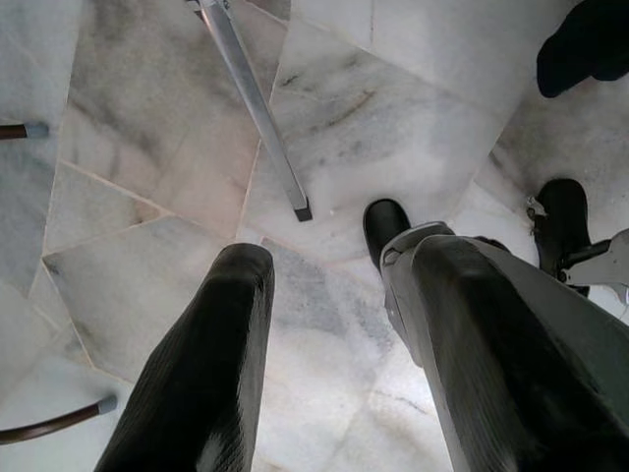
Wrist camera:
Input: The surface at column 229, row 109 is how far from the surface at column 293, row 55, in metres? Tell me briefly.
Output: 0.127m or so.
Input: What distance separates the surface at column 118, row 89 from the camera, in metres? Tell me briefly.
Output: Estimated at 0.615m.
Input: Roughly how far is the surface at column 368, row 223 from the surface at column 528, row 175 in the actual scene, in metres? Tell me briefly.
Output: Around 0.251m.
